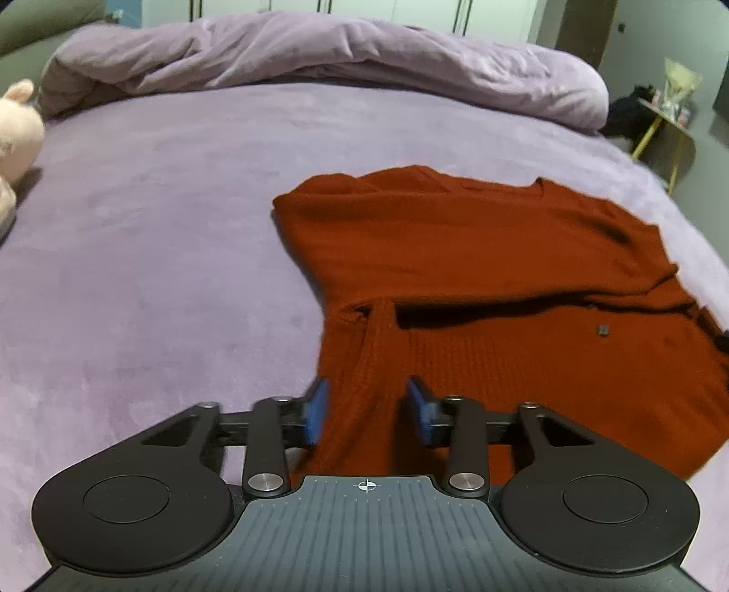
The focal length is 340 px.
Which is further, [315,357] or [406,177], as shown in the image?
[406,177]

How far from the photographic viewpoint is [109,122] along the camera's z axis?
0.452 meters

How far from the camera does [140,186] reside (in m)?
0.301

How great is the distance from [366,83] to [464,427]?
0.770m

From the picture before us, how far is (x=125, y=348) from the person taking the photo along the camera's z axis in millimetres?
176

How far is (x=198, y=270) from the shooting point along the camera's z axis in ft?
0.749

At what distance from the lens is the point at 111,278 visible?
0.212 meters

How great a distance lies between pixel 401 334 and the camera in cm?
18.7

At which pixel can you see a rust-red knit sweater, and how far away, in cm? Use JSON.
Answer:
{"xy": [478, 255], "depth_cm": 24.2}

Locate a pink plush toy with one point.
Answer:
[16, 132]

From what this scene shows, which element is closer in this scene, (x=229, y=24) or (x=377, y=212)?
(x=377, y=212)

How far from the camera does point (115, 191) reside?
292 millimetres

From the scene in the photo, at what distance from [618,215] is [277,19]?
0.786 metres

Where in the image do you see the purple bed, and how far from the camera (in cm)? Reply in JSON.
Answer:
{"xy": [137, 250], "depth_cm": 23.5}

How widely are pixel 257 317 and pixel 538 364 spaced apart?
178mm

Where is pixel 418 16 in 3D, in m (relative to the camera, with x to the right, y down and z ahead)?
(0.306, -1.610, 1.407)

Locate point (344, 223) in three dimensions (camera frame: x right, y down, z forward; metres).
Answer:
(-0.016, -0.062, 0.266)

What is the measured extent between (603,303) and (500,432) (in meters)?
0.221

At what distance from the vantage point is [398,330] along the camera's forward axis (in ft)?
0.619
